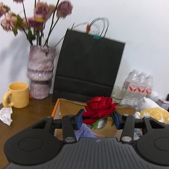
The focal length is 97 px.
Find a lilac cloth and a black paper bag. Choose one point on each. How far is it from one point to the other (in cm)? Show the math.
Lilac cloth: pixel (84, 131), depth ~ 26.0 cm
Black paper bag: pixel (88, 67), depth ~ 38.9 cm
Offset across the image ~ 20.7 cm
Depth offset = 38.9 - 26.0 = 12.9 cm
Total distance = sqrt(offset across the image**2 + depth offset**2) = sqrt(20.7**2 + 12.9**2) = 24.4 cm
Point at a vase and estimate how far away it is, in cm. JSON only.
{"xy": [40, 73], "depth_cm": 34.6}
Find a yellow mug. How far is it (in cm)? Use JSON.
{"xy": [18, 95], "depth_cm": 26.8}
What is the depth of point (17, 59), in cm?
40.2
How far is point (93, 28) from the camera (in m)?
0.433
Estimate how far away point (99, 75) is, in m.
0.402
